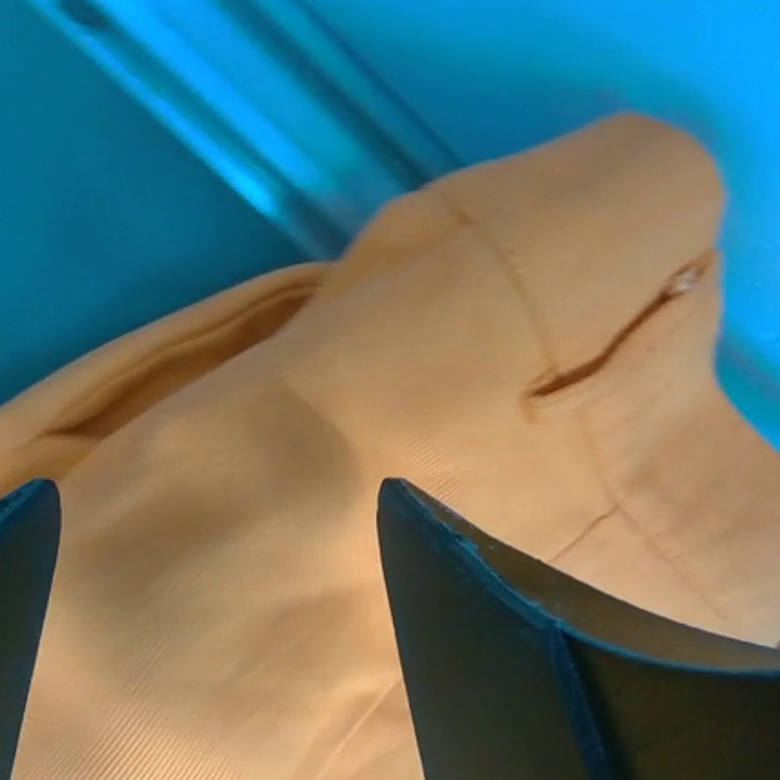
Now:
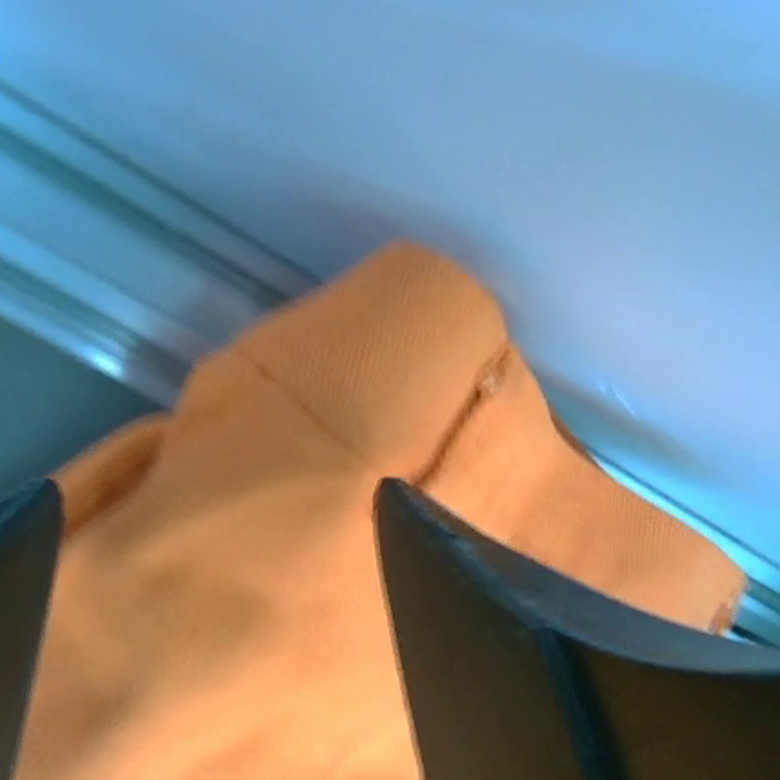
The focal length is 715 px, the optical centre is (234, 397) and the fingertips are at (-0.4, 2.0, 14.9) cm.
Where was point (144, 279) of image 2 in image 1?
[307, 130]
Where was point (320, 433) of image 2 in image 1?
[510, 291]
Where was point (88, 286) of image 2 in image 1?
[252, 120]
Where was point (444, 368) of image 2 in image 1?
[650, 250]
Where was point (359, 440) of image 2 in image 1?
[543, 310]
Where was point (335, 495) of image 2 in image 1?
[500, 365]
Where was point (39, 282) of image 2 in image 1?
[208, 103]
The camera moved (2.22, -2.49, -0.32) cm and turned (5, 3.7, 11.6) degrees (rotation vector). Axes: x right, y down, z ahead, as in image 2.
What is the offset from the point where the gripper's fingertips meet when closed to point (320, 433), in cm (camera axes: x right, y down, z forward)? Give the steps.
Same point in image 1: (510, 291)
Lens distortion: small
Corrected for the turn = (510, 291) rotated by (-5, -3.7, -11.6) degrees = (436, 308)
Parallax in y = 308 - 433 = -125 px
Pixels from centre = 308 - 397 = -89 px
Depth = (focal length * move down - pixels from centre * move ahead) / parallax = (715 * (-2.49) - (-89) * (-0.32)) / (-125) = (-1780.35 - 28.48) / (-125) = -1808.83 / (-125) = 14.5 cm
Right of the camera = (x - centre x) * depth / focal length = (320 - 234) * 14.5 / 715 = 1.7 cm
Down from the camera = (y - centre y) * depth / focal length = (433 - 397) * 14.5 / 715 = 0.7 cm
Offset = (right, down, depth) - fingertips = (1.7, 0.7, 14.5) - (-0.4, 2.0, 14.9) = (2.1, -1.3, -0.4) cm
Between the fingers? maybe
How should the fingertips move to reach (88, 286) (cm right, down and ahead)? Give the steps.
Same point in image 1: (252, 120)
Lens distortion: small
Corrected for the turn = (252, 120) rotated by (-5, -3.7, -11.6) degrees = (158, 195)
Parallax in y = 195 - 286 = -91 px
Pixels from centre = 195 - 397 = -202 px
Depth = (focal length * move down - pixels from centre * move ahead) / parallax = (715 * (-2.49) - (-202) * (-0.32)) / (-91) = (-1780.35 - 64.64) / (-91) = -1844.99 / (-91) = 20.3 cm
Right of the camera = (x - centre x) * depth / focal length = (88 - 234) * 20.3 / 715 = -4.1 cm
Down from the camera = (y - centre y) * depth / focal length = (286 - 397) * 20.3 / 715 = -3.2 cm
Offset = (right, down, depth) - fingertips = (-4.1, -3.2, 20.3) - (-0.4, 2.0, 14.9) = (-3.7, -5.2, 5.4) cm
Between the fingers? no
